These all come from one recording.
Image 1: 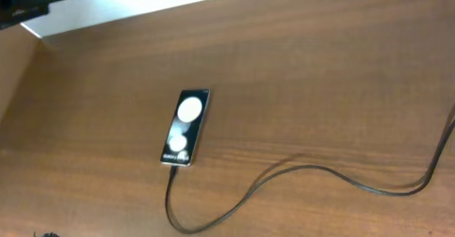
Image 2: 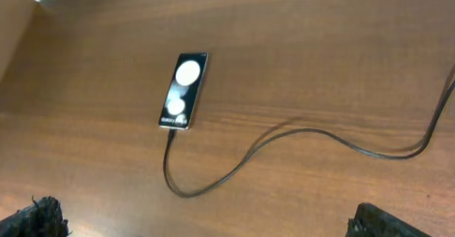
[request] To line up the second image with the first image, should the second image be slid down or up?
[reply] Down
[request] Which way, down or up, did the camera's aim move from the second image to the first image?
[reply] Up
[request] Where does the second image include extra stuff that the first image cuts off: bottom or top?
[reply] Bottom
